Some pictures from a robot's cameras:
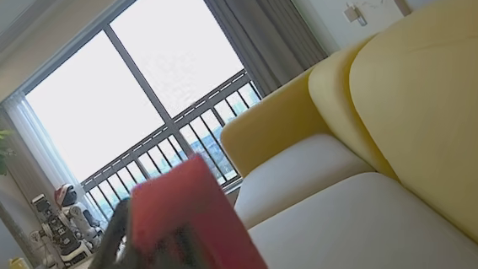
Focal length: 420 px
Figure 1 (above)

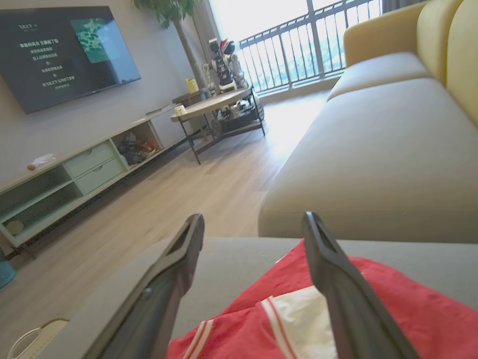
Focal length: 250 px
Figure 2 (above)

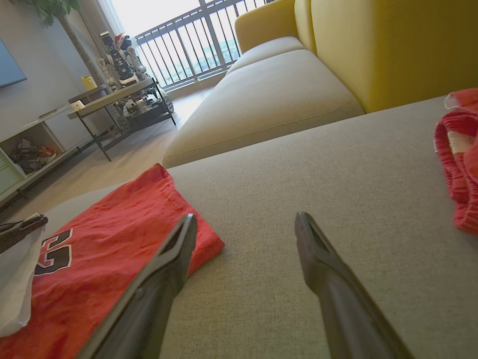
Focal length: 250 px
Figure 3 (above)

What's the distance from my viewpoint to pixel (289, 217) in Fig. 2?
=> Around 0.61 metres.
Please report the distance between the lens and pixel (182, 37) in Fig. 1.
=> That's 3.85 metres.
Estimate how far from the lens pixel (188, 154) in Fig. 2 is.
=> Estimated at 2.80 metres.
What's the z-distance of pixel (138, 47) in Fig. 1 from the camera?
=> Estimated at 3.91 metres.
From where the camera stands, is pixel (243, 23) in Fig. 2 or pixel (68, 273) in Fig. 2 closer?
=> That would be pixel (68, 273) in Fig. 2.
